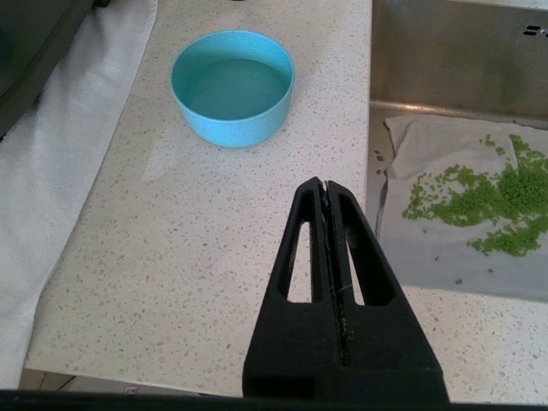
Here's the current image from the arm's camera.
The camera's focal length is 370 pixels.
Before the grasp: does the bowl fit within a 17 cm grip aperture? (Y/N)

Y

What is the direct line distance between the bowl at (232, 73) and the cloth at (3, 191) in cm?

22.4 cm

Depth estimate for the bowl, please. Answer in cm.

36.0 cm

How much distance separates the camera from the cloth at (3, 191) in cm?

30.3 cm

